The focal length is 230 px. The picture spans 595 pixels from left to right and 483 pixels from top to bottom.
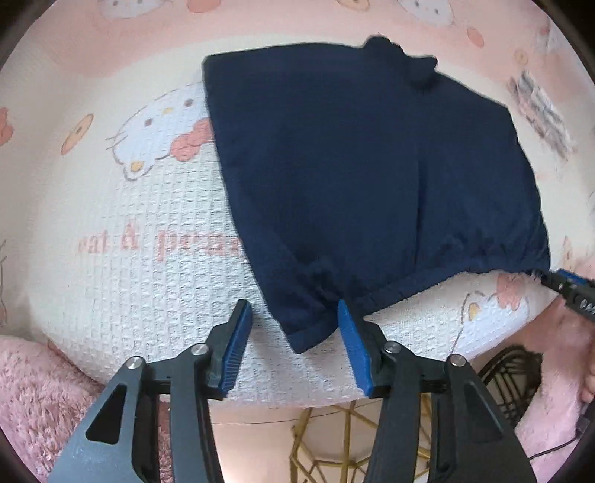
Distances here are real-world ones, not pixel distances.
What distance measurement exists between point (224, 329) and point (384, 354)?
0.211 feet

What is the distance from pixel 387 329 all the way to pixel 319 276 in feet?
0.19

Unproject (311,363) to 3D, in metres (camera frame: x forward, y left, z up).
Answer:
(0.126, -0.010, -0.070)

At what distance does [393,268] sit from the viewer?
0.447 ft

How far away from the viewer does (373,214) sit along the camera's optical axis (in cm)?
14.0

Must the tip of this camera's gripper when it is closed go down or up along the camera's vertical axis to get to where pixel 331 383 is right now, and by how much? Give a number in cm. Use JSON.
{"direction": "down", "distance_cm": 5.0}

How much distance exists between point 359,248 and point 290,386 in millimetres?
95

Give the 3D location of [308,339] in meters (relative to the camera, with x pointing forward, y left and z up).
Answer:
(0.120, -0.007, -0.051)

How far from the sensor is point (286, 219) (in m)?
0.13

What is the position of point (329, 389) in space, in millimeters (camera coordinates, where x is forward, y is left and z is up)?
(123, -22, -89)

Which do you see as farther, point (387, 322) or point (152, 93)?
point (152, 93)

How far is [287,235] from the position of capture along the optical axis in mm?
132

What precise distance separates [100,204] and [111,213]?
0.02 m

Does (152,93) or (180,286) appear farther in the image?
(152,93)

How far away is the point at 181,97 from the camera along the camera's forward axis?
181 mm

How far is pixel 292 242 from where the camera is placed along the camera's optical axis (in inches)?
5.17

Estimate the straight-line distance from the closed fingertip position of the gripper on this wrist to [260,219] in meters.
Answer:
0.06

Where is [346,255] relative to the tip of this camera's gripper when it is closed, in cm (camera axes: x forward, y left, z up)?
(0.3, -3.0, 3.0)

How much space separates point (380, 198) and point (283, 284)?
0.09 m

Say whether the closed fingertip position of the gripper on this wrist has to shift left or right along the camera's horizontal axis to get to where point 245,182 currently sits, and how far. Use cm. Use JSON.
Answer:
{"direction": "left", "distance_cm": 3.1}

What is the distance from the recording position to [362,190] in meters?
0.14

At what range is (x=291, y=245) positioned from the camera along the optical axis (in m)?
0.13

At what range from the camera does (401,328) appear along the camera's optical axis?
0.439ft

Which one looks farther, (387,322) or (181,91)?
(181,91)

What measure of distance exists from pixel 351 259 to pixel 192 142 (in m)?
0.15
